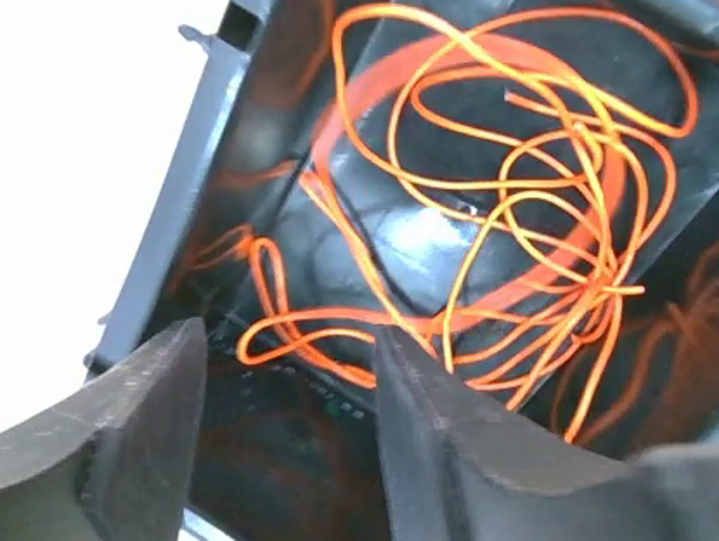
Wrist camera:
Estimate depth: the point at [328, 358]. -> Roughly 22.8 centimeters from the viewpoint.
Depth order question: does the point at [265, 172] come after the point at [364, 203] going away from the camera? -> nope
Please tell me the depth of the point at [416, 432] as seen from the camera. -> 8.6 centimeters.
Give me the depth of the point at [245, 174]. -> The depth is 16.1 centimeters.
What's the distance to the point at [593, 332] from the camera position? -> That's 19.8 centimeters.
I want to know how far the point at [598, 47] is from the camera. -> The camera is 17.3 centimeters from the point at [598, 47].
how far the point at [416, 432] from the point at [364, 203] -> 12.6 centimeters
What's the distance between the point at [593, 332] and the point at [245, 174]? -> It comes to 10.9 centimeters.
